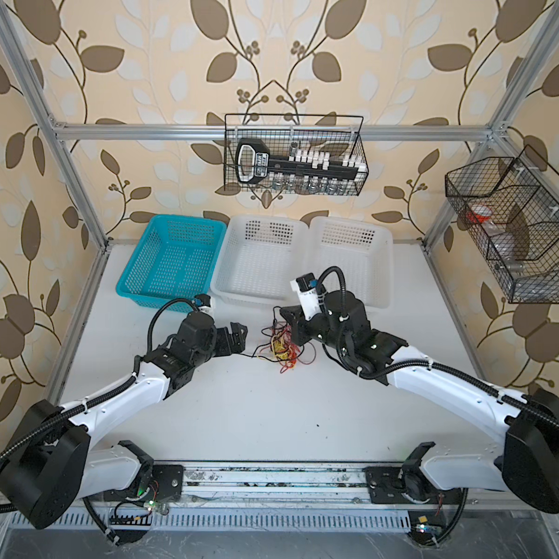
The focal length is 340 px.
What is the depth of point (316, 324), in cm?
69.8
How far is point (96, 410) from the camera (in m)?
0.474
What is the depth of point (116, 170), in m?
1.045
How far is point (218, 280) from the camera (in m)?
1.015
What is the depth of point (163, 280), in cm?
112.0
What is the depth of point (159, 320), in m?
0.788
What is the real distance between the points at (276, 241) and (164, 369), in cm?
70.3
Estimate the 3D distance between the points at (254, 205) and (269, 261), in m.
0.194
